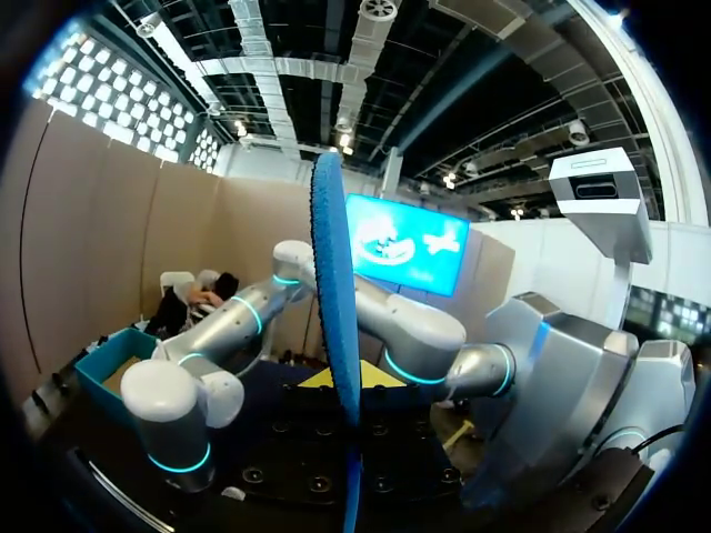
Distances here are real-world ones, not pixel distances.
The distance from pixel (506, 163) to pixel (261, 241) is 5.88 metres.
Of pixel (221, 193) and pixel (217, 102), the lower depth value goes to pixel (221, 193).
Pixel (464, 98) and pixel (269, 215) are 3.89 metres apart.
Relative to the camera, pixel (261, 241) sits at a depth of 2.35 metres.
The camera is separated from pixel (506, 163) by 4.60 metres.
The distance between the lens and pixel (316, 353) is 2.48 metres.
